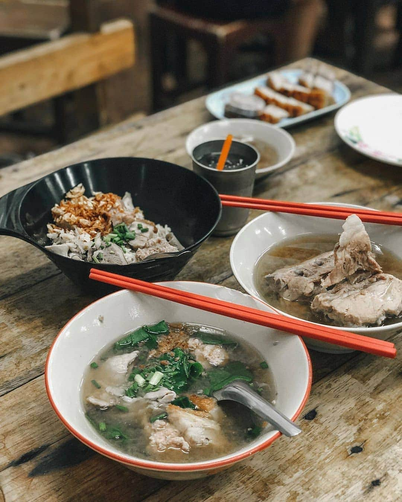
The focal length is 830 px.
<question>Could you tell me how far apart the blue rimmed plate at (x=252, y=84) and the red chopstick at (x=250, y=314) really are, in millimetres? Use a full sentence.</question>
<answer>The blue rimmed plate at (x=252, y=84) and the red chopstick at (x=250, y=314) are 530 millimetres apart.</answer>
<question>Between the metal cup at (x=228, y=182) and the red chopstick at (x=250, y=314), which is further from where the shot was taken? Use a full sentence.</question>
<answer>In this photo, of the red chopstick at (x=250, y=314) and the metal cup at (x=228, y=182), the more distant one is the metal cup.</answer>
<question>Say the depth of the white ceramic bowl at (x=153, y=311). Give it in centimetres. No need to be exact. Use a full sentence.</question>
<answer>From where the picture was taken, the white ceramic bowl at (x=153, y=311) is about 64 centimetres away.</answer>
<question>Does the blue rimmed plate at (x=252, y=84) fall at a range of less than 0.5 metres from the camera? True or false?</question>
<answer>false</answer>
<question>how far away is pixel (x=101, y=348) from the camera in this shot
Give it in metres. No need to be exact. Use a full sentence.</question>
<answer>From the viewpoint of this photo, pixel (x=101, y=348) is 0.62 metres away.</answer>
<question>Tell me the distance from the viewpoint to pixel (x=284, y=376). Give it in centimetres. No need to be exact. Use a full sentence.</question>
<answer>The distance from the camera to pixel (x=284, y=376) is 59 centimetres.</answer>
